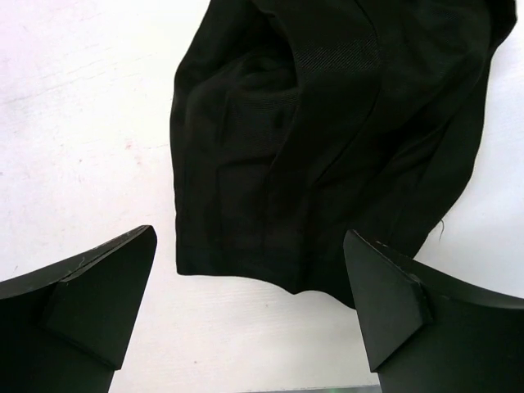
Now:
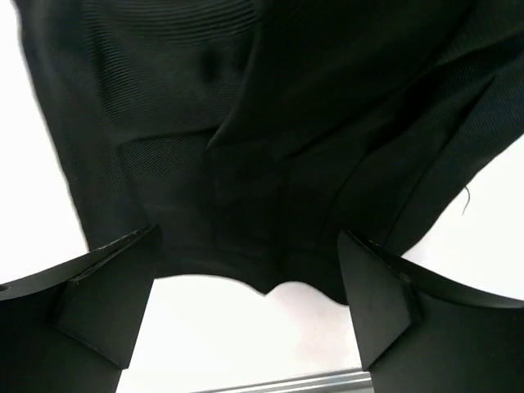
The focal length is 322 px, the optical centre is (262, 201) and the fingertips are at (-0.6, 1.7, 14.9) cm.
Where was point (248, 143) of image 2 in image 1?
[292, 173]
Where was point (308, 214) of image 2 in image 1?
[328, 232]
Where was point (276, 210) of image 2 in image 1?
[306, 226]
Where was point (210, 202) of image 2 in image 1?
[263, 214]
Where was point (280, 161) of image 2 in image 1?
[311, 186]
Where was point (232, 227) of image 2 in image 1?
[275, 236]
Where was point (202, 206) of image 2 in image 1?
[258, 218]
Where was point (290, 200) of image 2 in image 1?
[316, 218]
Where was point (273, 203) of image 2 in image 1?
[305, 220]
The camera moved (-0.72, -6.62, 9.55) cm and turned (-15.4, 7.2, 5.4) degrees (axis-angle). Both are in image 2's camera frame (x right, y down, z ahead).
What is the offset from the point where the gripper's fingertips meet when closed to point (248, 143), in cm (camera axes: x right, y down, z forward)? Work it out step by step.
In image 1: (292, 173)
Lens distortion: small
Without the rotation = (292, 173) rotated by (15.4, -7.2, -5.4) degrees = (245, 81)
Disparity in y = 81 - 143 = -62 px
Pixels from centre = 81 - 201 = -120 px
Depth = (focal length * move down - pixels from centre * move ahead) / disparity = (322 * (-6.62) - (-120) * 9.55) / (-62) = (-2131.64 - (-1146)) / (-62) = -985.64 / (-62) = 15.9 cm
Right of the camera = (x - centre x) * depth / focal length = (248 - 262) * 15.9 / 322 = -0.7 cm
Down from the camera = (y - centre y) * depth / focal length = (143 - 201) * 15.9 / 322 = -2.9 cm
Offset = (right, down, depth) - fingertips = (-0.7, -2.9, 15.9) - (-0.6, 1.7, 14.9) = (-0.1, -4.6, 1.0) cm
Between the fingers? no
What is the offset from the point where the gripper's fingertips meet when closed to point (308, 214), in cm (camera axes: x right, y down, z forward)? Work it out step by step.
In image 1: (328, 232)
Lens distortion: small
Without the rotation = (328, 232) rotated by (15.4, -7.2, -5.4) degrees = (286, 141)
Disparity in y = 141 - 214 = -73 px
Pixels from centre = 141 - 201 = -60 px
Depth = (focal length * move down - pixels from centre * move ahead) / disparity = (322 * (-6.62) - (-60) * 9.55) / (-73) = (-2131.64 - (-573)) / (-73) = -1558.64 / (-73) = 21.4 cm
Right of the camera = (x - centre x) * depth / focal length = (308 - 262) * 21.4 / 322 = 3.1 cm
Down from the camera = (y - centre y) * depth / focal length = (214 - 201) * 21.4 / 322 = 0.9 cm
Offset = (right, down, depth) - fingertips = (3.1, 0.9, 21.4) - (-0.6, 1.7, 14.9) = (3.7, -0.8, 6.5) cm
Between the fingers? no
